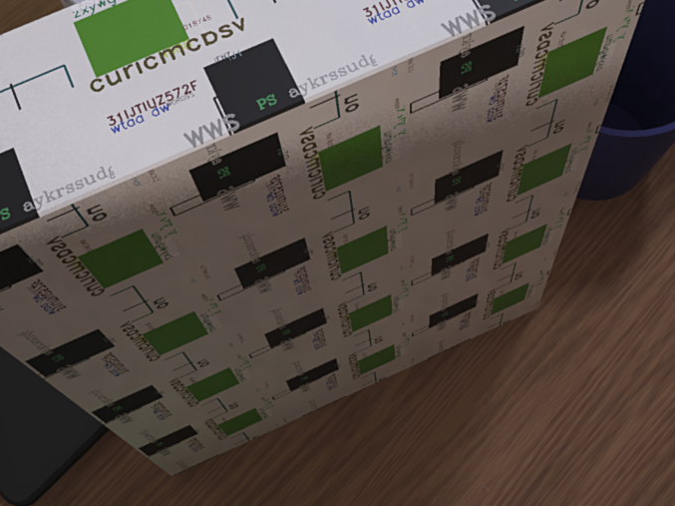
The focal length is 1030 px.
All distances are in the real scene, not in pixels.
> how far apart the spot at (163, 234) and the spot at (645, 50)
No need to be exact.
32 cm.
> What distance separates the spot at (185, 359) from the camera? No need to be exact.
36 cm.
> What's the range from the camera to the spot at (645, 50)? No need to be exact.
51 cm.
